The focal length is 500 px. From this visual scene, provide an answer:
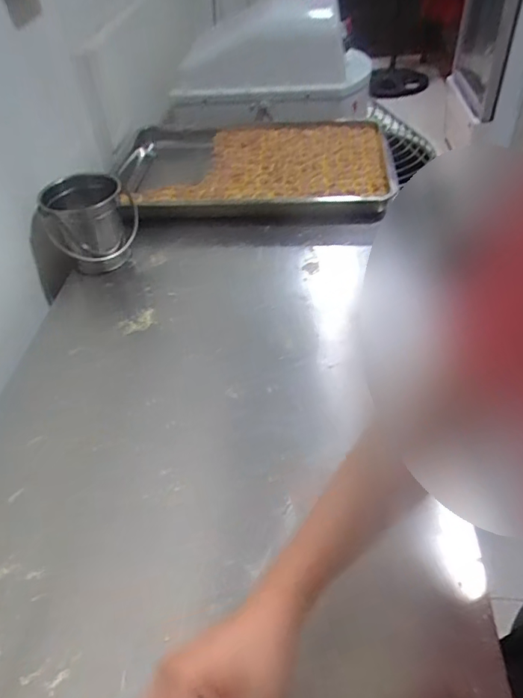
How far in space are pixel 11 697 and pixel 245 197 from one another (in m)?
0.80

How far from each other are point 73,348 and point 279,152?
606 mm

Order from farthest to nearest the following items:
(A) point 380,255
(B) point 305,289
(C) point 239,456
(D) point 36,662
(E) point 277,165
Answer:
(E) point 277,165, (A) point 380,255, (B) point 305,289, (C) point 239,456, (D) point 36,662

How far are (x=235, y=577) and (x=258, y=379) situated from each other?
0.849 ft

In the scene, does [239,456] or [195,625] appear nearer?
[195,625]

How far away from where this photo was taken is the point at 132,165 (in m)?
1.05

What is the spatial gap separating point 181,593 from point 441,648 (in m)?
0.25

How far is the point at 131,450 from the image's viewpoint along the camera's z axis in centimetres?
61.7

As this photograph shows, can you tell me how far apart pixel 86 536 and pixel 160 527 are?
0.265ft

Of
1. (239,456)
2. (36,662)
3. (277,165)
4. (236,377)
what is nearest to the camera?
(36,662)

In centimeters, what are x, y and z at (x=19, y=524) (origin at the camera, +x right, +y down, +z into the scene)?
(-26.8, 19.4, 55.5)

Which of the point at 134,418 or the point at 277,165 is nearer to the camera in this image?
the point at 134,418

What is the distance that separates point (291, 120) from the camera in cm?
119.1

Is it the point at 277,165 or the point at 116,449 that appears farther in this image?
the point at 277,165

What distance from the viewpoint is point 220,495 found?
1.878ft

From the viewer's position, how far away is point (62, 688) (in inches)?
17.66

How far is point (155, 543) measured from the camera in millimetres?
541

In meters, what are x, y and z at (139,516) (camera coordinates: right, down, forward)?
(-0.136, 0.187, 0.561)

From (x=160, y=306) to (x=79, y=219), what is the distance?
7.18 inches

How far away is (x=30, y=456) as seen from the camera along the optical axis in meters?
0.61

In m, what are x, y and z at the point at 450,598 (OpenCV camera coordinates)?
(0.181, 0.239, 0.480)

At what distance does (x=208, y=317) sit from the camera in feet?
2.53

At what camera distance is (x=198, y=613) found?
19.07 inches
